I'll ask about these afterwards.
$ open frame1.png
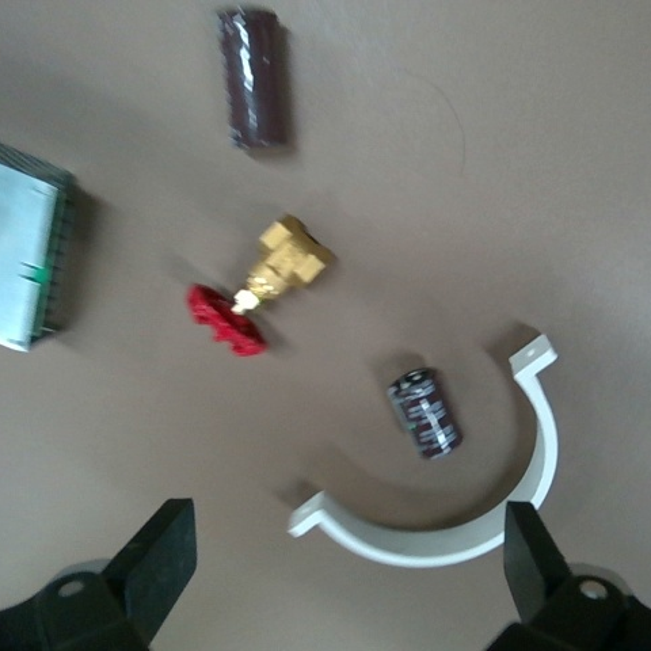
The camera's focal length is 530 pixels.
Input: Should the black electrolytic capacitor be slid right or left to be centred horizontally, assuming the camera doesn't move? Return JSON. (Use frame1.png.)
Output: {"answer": "left"}
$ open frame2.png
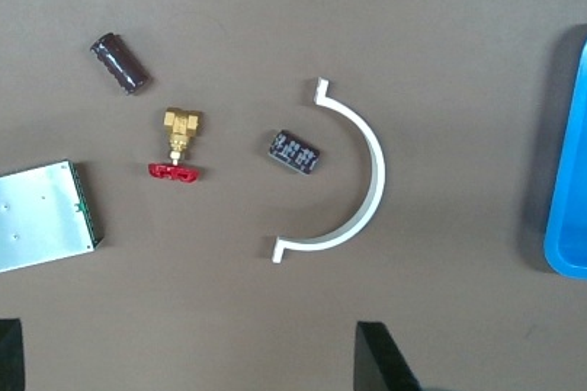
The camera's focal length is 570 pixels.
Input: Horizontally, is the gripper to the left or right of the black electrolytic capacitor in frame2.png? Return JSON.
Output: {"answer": "right"}
